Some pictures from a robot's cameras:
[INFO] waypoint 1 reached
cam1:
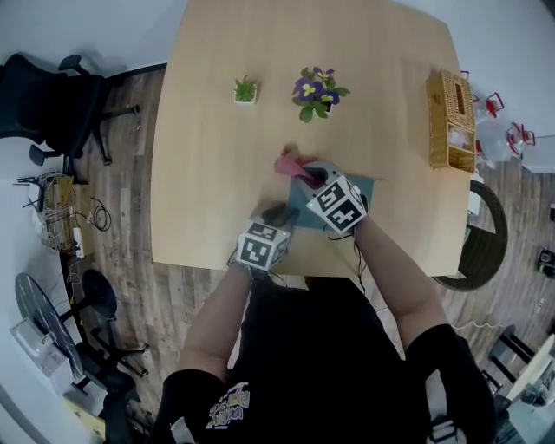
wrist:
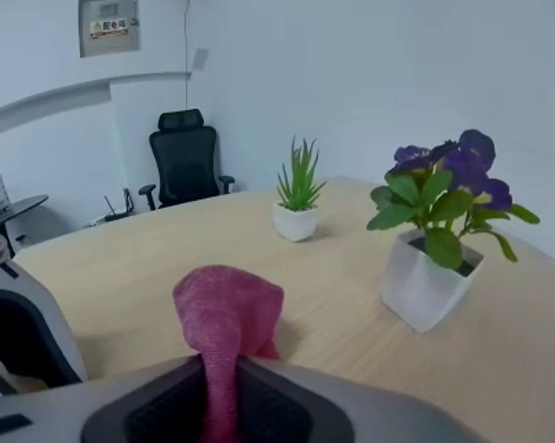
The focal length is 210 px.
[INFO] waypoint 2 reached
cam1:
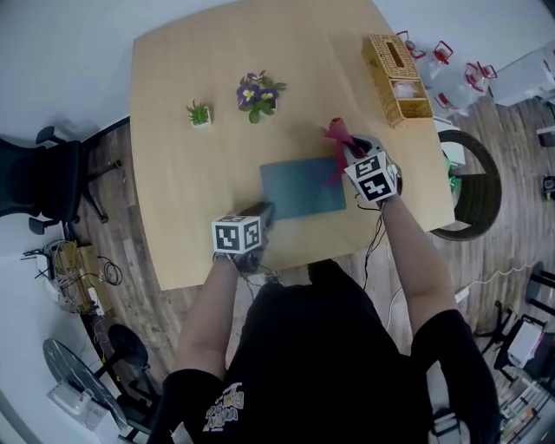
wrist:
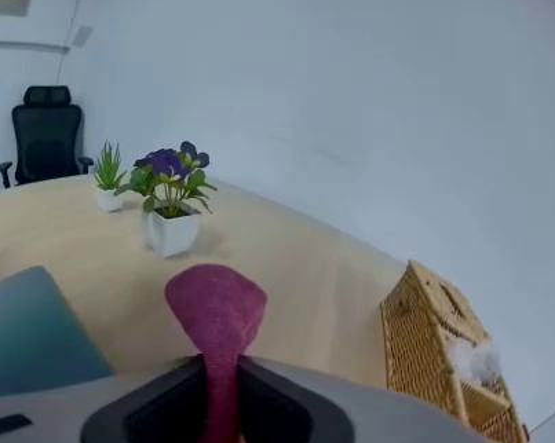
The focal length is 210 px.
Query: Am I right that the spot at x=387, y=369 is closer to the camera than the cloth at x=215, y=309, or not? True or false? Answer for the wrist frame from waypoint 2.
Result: false
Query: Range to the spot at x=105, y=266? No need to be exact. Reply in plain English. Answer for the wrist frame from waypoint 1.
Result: The distance from the camera to the spot at x=105, y=266 is 208 mm.
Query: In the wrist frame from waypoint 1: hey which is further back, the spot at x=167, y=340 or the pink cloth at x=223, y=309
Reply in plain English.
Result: Between the pink cloth at x=223, y=309 and the spot at x=167, y=340, the one that lies farther from the camera is the spot at x=167, y=340.
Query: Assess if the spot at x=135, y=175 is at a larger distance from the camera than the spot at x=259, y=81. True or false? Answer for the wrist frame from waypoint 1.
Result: true
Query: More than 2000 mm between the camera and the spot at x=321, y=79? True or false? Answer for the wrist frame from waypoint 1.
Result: false
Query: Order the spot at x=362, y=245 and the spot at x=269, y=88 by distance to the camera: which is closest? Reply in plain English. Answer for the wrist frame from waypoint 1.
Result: Looking at the spot at x=362, y=245 and the spot at x=269, y=88, the camera sits closer to the spot at x=362, y=245.
